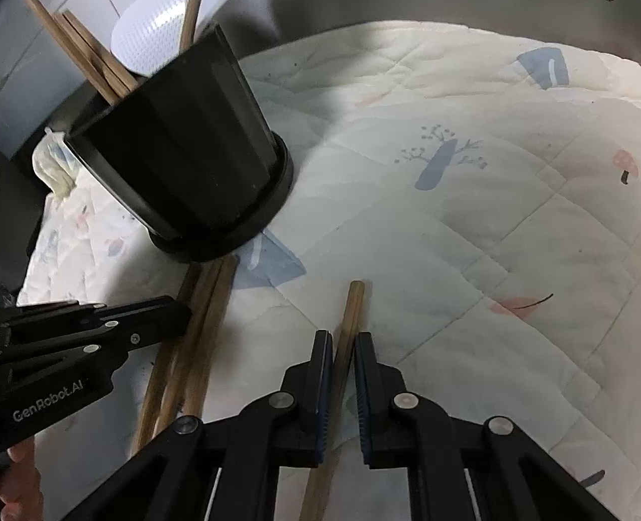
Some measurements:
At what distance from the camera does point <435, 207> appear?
15.3 centimeters.
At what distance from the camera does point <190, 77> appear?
10.5 centimeters.
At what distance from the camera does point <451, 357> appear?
11.6 centimeters.
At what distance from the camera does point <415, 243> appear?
14.7 centimeters.
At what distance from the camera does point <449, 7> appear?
16.6 centimeters.
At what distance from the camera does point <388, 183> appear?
16.9 centimeters.
